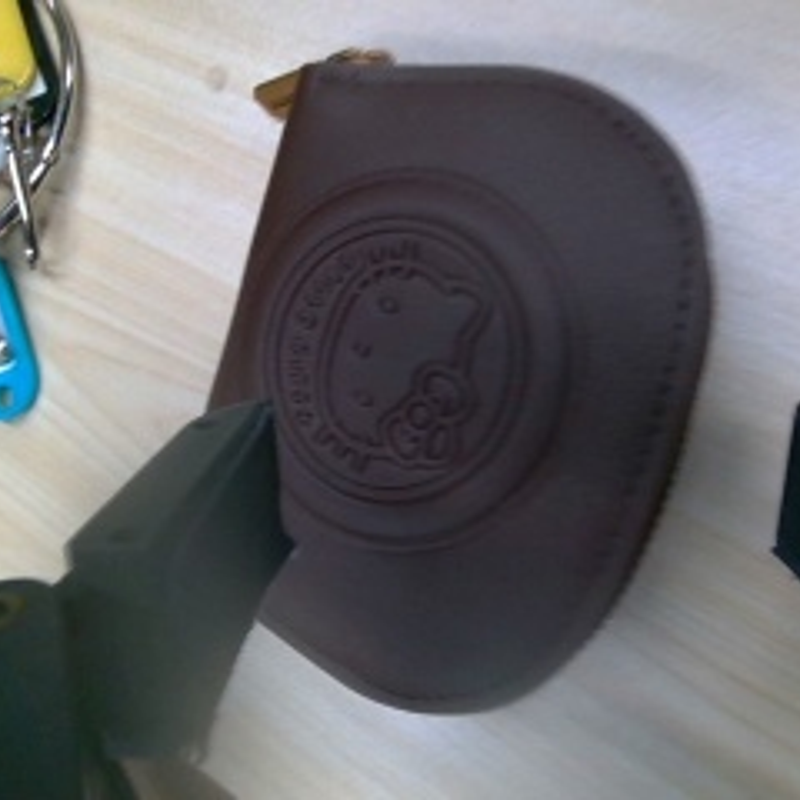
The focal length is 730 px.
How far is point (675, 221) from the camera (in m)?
0.11
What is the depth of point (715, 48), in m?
0.13
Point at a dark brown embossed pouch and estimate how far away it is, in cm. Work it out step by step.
Position in the image: (468, 338)
Endpoints: (371, 695), (542, 71)
Size in pixels = √((542 − 371)² + (695 − 71)²) = 647 px
Physical size ≈ 11.1 cm
Distance from the camera = focal length × physical size / size in pixels = 730 × 11.1 / 647 = 12.5 cm
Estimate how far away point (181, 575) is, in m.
0.07
